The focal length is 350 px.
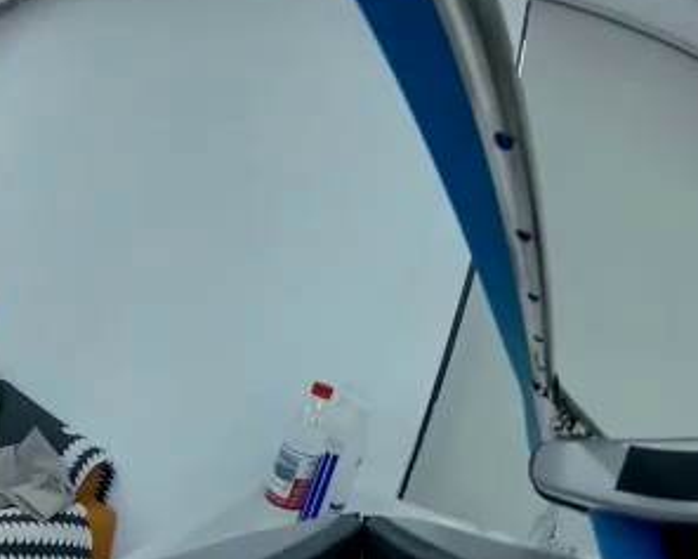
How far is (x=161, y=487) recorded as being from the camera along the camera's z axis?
66.3 cm

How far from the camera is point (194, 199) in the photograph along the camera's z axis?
85.9 cm

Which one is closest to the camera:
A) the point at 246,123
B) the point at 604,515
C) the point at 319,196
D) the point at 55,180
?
the point at 604,515

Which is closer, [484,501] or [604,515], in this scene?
[604,515]

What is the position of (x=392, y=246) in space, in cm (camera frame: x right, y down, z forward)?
(8.8, -6.8, 72.5)

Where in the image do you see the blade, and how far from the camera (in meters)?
[482, 137], 0.064 meters

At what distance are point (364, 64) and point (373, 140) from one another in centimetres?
25.9

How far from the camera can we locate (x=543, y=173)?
915 millimetres

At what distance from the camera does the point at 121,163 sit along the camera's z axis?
0.958 metres

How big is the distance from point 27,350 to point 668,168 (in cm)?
200.1

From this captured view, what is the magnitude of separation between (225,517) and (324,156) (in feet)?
2.441

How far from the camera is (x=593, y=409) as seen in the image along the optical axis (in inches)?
28.59

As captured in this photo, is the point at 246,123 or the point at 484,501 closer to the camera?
the point at 484,501

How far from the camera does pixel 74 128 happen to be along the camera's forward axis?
3.531ft

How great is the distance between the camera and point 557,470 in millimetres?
125

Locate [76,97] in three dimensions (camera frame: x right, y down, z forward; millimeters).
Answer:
(-1028, -731, 1136)

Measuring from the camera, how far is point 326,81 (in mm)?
895

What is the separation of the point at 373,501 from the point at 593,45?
5.078 ft
